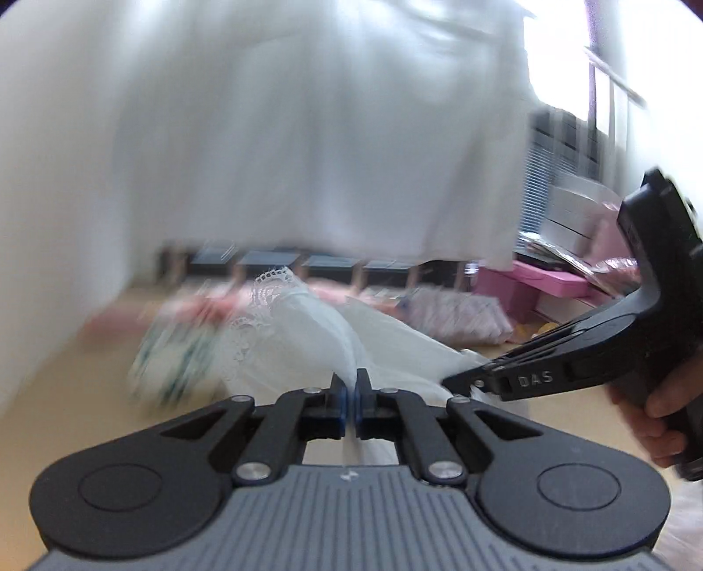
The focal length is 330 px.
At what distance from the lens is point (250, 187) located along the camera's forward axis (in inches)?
20.96

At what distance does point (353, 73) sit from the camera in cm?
52.8

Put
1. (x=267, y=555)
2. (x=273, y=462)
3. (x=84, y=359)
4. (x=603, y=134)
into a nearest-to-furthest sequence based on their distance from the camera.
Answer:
(x=267, y=555)
(x=273, y=462)
(x=84, y=359)
(x=603, y=134)

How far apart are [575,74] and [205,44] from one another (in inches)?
43.55

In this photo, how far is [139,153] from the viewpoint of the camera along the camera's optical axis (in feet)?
1.60

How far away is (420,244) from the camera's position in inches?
28.08

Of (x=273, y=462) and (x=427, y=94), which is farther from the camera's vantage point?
(x=427, y=94)

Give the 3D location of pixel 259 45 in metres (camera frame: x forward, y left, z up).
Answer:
(0.468, 0.169, 0.468)

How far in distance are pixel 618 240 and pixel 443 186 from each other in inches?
17.16

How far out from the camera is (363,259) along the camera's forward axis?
2.282 feet

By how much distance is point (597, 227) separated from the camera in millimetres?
603

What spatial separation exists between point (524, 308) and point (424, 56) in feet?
1.96

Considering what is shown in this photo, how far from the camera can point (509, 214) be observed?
24.58 inches

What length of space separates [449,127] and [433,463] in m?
0.70

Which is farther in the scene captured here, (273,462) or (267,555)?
(273,462)

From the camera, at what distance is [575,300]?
22.68 inches

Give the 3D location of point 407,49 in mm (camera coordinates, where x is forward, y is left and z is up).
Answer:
(531, -118, 506)

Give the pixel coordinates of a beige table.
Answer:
(67,386)
